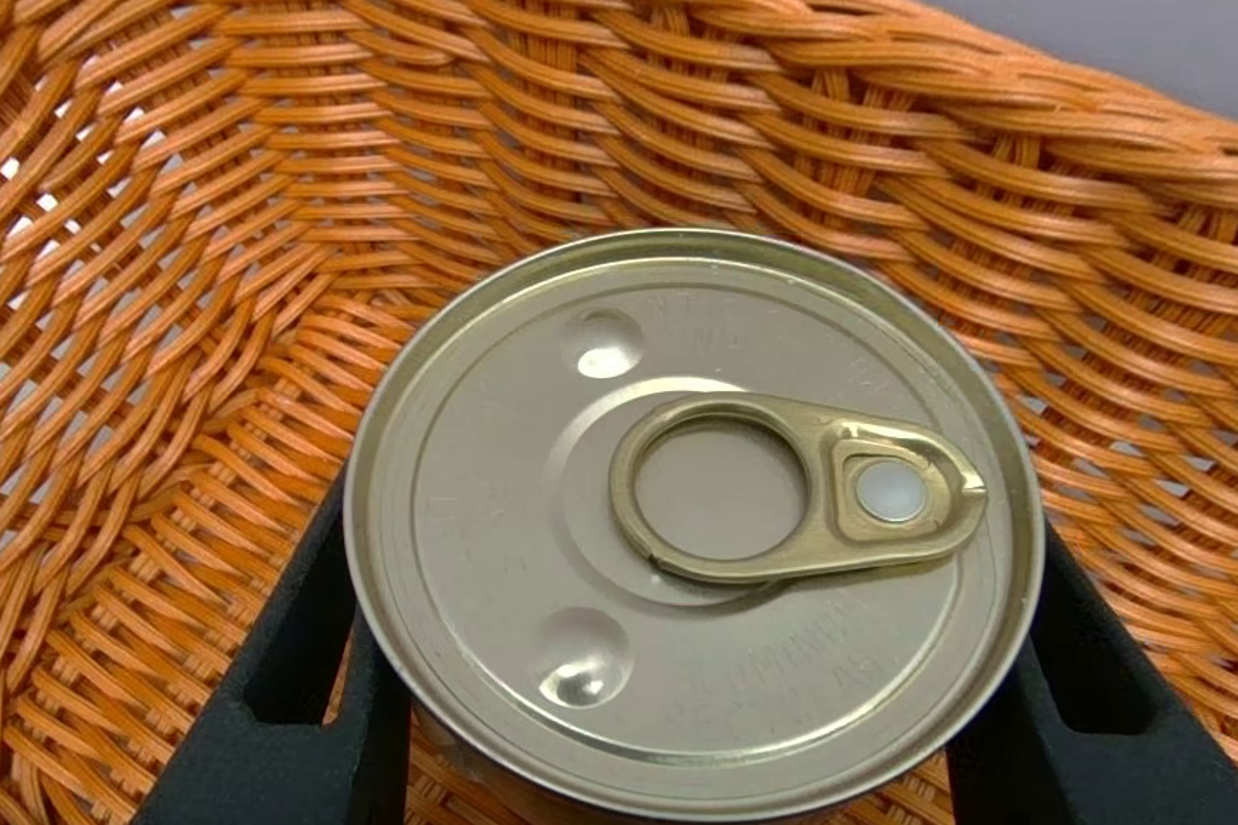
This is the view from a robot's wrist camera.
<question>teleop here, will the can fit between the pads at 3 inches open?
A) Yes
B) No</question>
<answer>A</answer>
